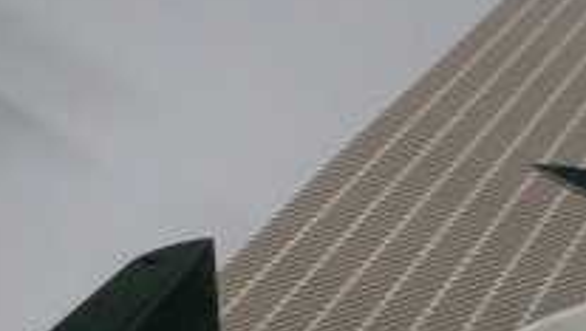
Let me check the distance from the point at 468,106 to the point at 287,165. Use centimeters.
7.3 cm
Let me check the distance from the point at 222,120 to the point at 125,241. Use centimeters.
6.1 cm
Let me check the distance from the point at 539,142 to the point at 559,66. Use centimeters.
4.4 cm
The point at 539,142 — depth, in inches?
8.4 in
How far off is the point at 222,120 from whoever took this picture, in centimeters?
24.8 cm
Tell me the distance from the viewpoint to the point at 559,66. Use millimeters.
239 mm
